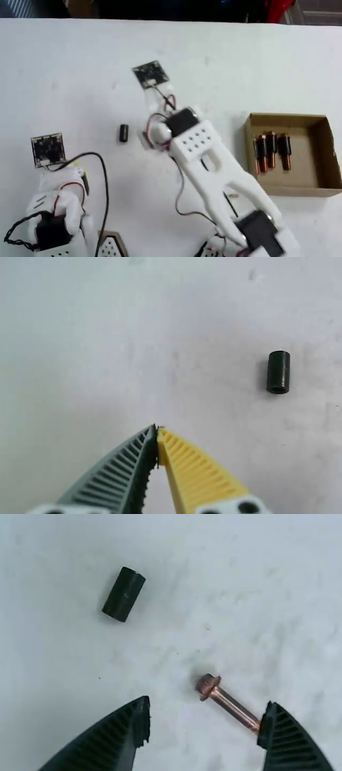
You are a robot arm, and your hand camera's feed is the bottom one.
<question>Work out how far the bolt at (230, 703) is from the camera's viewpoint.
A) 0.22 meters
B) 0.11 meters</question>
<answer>A)</answer>
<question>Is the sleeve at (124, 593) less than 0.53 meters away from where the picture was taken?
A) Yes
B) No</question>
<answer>A)</answer>
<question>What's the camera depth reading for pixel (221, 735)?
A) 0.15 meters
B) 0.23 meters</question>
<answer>B)</answer>
